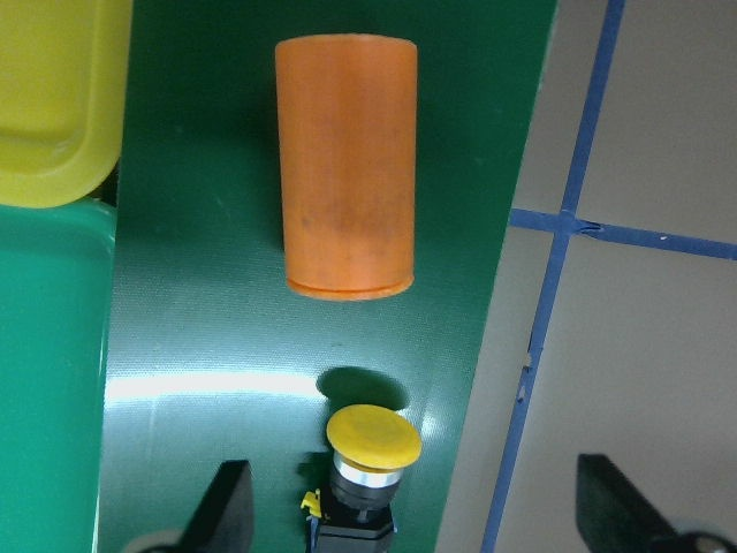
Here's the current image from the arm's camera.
Measured against the claw, the cylinder @ 347,86 lies left.
The forward distance from the fingertips along the gripper's axis to the cylinder @ 347,86 is 13 millimetres.
In the gripper's camera frame, the direction toward the cylinder @ 347,86 is up.
